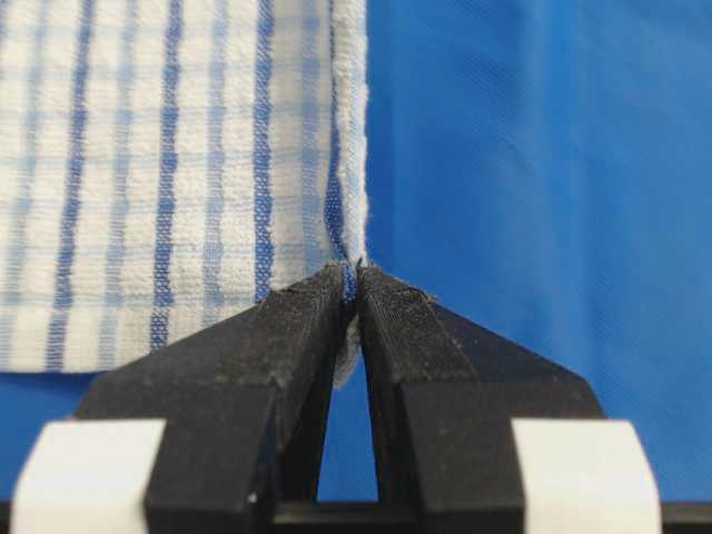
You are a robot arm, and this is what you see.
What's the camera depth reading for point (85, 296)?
Roughly 18.9cm.
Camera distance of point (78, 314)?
Roughly 18.8cm from the viewpoint.
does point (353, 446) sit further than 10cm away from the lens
yes
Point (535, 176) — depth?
Approximately 20.7cm.
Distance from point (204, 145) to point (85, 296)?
Just about 5.2cm.
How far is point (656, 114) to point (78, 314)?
Roughly 18.0cm in a straight line.
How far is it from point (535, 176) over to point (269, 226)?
It comes to 7.9cm.
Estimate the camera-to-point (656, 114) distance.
It's 21.8cm away.
